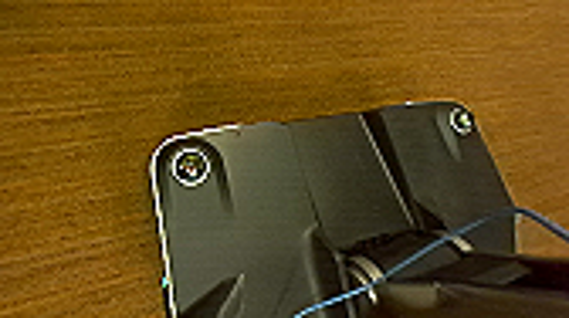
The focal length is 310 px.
The 3D distance between the spot at pixel 69,62 and the spot at pixel 404,21 comes to 94.6 centimeters.
Seen from the camera, the spot at pixel 333,292 lies at a depth of 43.1 centimeters.
The image puts the spot at pixel 103,69 at a depth of 75.9 centimeters.
The distance of the spot at pixel 462,86 from the spot at pixel 299,299 is about 79.4 centimeters.
